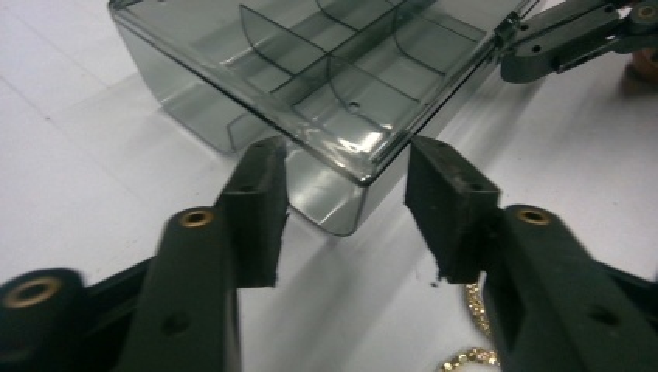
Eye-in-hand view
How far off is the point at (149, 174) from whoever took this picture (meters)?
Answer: 0.142 m.
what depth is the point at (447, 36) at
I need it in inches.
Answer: 8.4 in.
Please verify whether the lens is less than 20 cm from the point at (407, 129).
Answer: Yes.
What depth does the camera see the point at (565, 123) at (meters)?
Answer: 0.179 m.
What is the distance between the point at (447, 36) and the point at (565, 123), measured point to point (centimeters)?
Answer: 8.7 cm.
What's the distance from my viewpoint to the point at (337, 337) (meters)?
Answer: 0.112 m.
